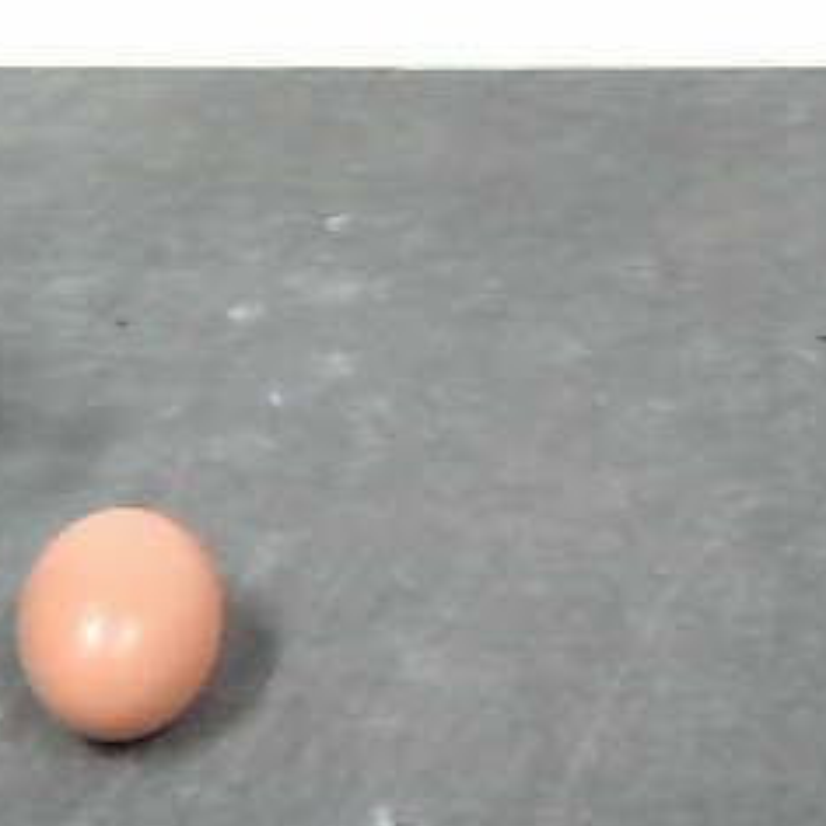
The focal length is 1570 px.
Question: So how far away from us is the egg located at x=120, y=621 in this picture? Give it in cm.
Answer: Somewhere near 31.6 cm.

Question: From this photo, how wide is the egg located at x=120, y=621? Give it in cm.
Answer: I'd put it at 4.3 cm.

